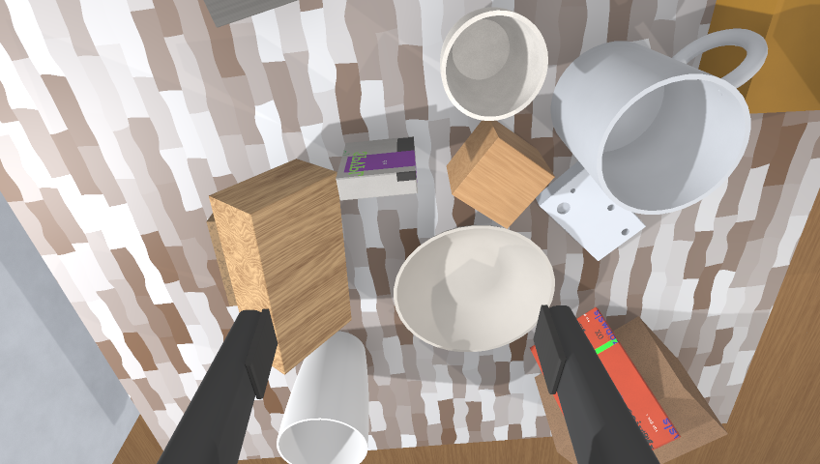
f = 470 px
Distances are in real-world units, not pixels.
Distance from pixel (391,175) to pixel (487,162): 3 inches
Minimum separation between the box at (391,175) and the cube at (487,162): 1 inch
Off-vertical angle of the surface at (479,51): 90°
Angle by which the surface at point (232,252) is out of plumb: 53°
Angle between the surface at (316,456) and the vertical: 1°
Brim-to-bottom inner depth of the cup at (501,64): 2 inches
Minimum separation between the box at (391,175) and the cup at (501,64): 2 inches
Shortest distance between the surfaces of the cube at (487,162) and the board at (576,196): 1 inch
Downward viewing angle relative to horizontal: 58°
